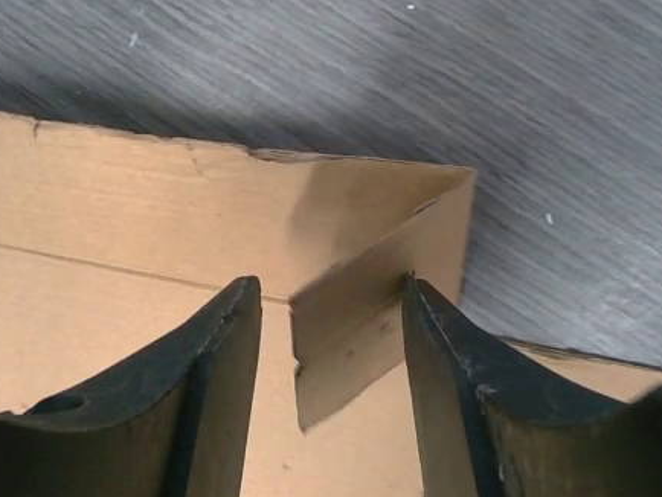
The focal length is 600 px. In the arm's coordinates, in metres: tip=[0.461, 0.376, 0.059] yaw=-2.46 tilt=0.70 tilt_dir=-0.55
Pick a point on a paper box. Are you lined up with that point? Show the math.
Paper box: pixel (29, 249)
Where the gripper would land, going straight down: (326, 286)
Offset right in the picture ≈ -0.122 m
Offset up in the picture ≈ -0.009 m (measured parallel to the ground, though from here the point appears above the landing spot)
Picture right, in the arm's axes = (cos(yaw), sin(yaw)) = (cos(-2.46), sin(-2.46)) = (-0.777, -0.630)
Picture up, in the arm's axes = (-sin(yaw), cos(yaw)) = (0.630, -0.777)
Move = offset right × picture right + offset up × picture up = -0.122 × (-0.777, -0.630) + (-0.009) × (0.630, -0.777) = (0.089, 0.084) m
Goal = tip + move = (0.461, 0.376) + (0.089, 0.084) = (0.550, 0.460) m
Length of the move = √(0.089² + 0.084²) = 0.122 m
Lined up (within 0.02 m)? 0.122 ≥ 0.02, so no
